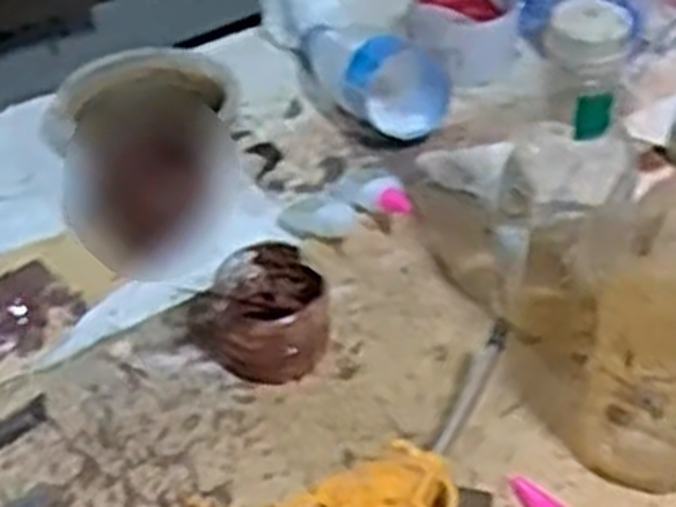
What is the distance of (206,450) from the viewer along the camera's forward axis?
641 millimetres

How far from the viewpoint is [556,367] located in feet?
2.218

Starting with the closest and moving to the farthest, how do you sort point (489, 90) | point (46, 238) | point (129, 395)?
1. point (129, 395)
2. point (46, 238)
3. point (489, 90)

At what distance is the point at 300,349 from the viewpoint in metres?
0.659

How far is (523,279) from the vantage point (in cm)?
69.1

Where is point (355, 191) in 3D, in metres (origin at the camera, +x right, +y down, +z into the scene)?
(0.012, -0.041, 0.802)

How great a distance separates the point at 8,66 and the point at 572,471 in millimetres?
1269

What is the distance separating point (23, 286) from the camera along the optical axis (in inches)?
29.57

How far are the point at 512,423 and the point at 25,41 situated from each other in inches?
48.49

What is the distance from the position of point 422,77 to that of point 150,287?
27.7 centimetres

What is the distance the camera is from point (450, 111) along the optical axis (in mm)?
861

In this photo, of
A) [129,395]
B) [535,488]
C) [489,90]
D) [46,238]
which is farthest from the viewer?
[489,90]

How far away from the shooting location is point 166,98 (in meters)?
0.877

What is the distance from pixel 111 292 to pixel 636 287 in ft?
1.075

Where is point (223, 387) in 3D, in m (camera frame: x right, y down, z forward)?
(-0.064, 0.075, 0.674)

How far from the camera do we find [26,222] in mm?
813

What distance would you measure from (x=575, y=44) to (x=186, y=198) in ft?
1.178

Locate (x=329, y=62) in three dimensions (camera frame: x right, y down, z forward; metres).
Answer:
(-0.006, -0.142, 0.892)

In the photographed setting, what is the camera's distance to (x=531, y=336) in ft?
2.266

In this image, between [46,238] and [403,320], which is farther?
[46,238]

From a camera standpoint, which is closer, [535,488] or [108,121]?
[535,488]

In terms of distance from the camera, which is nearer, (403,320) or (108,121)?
(403,320)

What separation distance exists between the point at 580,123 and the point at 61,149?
16.38 inches
